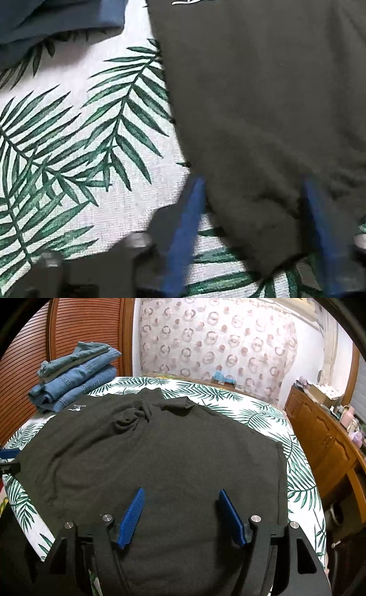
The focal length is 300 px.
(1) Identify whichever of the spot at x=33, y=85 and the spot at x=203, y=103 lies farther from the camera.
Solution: the spot at x=33, y=85
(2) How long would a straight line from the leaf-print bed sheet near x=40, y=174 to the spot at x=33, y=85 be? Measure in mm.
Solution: 70 mm
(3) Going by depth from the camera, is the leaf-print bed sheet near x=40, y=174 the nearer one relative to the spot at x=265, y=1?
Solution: yes
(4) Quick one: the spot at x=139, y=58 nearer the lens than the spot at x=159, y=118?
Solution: no
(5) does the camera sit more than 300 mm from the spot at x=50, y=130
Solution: no
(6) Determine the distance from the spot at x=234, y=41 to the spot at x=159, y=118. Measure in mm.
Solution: 71 mm
